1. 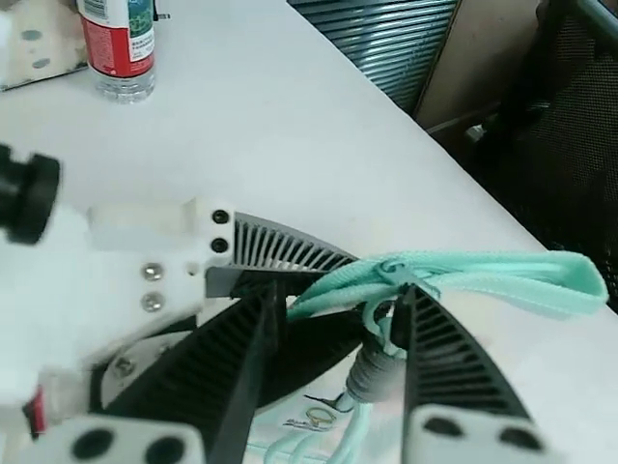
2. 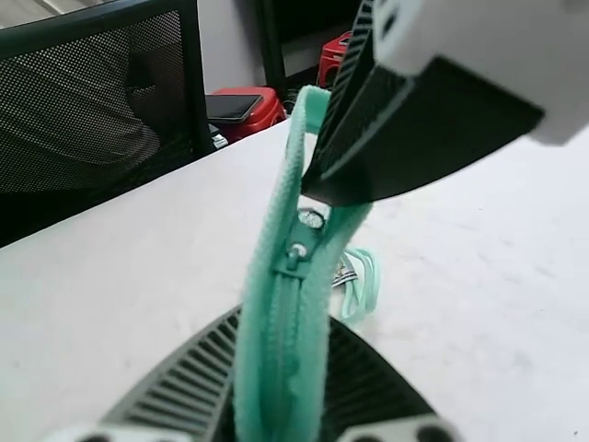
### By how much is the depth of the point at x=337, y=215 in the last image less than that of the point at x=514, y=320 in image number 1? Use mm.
292 millimetres

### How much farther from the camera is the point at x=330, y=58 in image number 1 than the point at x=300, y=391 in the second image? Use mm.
484 millimetres

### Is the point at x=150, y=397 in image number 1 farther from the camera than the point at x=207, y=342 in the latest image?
No

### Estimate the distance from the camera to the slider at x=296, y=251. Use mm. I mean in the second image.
105 millimetres

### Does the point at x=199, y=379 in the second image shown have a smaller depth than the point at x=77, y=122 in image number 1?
Yes

